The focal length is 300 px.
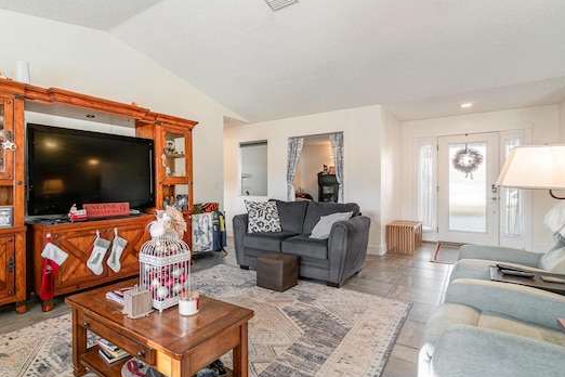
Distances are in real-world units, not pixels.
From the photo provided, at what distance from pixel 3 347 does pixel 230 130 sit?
570 cm

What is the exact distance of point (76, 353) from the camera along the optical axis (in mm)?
1712

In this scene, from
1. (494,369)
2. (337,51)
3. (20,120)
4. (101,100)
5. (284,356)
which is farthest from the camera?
(337,51)

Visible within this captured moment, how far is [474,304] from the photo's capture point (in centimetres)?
183

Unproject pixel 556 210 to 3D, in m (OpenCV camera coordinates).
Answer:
(1.98, 0.16, 2.37)

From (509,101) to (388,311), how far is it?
4.24 meters

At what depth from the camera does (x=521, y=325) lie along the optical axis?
5.36 feet

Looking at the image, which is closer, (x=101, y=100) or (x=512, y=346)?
(x=512, y=346)

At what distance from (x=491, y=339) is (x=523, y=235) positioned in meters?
5.60

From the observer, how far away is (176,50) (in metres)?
4.11

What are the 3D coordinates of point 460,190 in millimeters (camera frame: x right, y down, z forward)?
(3416, 25, 6138)

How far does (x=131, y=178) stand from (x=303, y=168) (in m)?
5.49

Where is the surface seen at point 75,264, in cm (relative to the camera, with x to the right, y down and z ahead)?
(-213, 78, 289)

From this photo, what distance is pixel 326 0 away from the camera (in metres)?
3.08

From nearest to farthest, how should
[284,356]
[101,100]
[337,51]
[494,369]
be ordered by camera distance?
[494,369] → [284,356] → [101,100] → [337,51]

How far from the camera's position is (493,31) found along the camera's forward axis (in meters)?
3.28

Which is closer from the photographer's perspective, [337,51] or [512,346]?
[512,346]

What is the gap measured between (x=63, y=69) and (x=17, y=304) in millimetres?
2650

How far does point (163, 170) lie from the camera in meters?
3.99

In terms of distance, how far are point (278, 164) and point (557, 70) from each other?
168 inches

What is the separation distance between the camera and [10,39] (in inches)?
116

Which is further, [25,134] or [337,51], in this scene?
[337,51]

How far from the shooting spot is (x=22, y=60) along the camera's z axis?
9.95 ft
